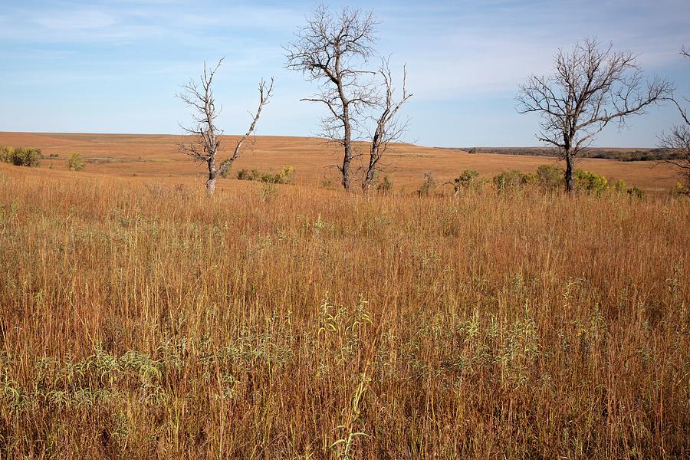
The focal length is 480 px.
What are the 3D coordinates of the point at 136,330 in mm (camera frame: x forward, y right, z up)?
(4086, -1767, -856)

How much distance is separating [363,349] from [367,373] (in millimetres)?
438

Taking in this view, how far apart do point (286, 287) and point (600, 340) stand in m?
3.08

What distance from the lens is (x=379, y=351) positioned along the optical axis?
3.79m

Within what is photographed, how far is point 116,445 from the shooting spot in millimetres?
2885

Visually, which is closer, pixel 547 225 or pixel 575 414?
pixel 575 414

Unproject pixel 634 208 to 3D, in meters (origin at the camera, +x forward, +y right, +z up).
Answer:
(10.67, 6.42, 0.47)

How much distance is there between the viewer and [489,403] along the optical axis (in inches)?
134

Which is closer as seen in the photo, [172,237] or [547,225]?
[172,237]

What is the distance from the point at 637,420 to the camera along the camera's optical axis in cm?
320

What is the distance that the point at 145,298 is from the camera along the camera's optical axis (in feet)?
15.5

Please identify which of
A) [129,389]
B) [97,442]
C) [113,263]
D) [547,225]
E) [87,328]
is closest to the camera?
[97,442]

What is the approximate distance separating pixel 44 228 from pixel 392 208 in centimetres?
672

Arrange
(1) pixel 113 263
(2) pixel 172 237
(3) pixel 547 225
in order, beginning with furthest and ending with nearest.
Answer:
(3) pixel 547 225, (2) pixel 172 237, (1) pixel 113 263

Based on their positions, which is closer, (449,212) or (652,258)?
(652,258)

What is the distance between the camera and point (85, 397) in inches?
124

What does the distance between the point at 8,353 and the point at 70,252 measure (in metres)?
3.62

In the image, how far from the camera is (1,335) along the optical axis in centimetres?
427

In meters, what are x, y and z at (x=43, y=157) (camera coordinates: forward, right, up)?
(59.97, -37.58, 9.02)

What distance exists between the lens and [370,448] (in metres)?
2.87

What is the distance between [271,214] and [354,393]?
7.17m

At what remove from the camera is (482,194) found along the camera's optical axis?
499 inches

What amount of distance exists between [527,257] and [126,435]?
5861 mm
